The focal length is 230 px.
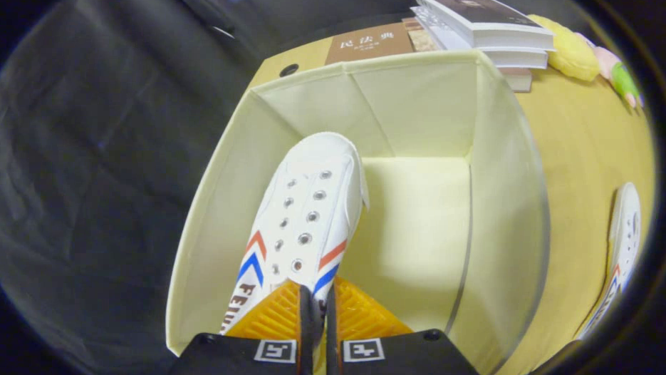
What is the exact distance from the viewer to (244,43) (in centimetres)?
66.6

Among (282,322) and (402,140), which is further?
(402,140)

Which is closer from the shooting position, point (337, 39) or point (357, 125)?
point (357, 125)

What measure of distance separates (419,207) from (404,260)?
0.066 metres

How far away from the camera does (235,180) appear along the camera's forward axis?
0.186 metres

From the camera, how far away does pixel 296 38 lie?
652mm

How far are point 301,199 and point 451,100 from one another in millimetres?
142

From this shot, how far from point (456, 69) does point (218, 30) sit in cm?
87.7

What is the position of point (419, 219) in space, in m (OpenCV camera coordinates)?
(0.091, 0.038, 0.232)

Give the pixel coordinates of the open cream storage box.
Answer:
[499,207]

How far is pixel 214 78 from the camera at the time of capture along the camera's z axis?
65.8cm

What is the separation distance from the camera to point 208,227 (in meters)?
0.164

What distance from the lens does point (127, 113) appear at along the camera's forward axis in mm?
440

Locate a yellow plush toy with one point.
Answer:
(570, 55)

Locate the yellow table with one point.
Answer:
(577,137)

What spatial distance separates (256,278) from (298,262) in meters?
0.036

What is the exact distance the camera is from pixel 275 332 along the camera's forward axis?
0.078 m

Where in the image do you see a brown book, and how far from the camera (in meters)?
(367,41), 0.376 meters

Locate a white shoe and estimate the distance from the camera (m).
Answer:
(307, 207), 0.144 m

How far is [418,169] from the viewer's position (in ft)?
0.815

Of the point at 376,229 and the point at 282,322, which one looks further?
the point at 376,229

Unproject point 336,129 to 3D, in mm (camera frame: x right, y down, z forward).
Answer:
(4, -68, 234)
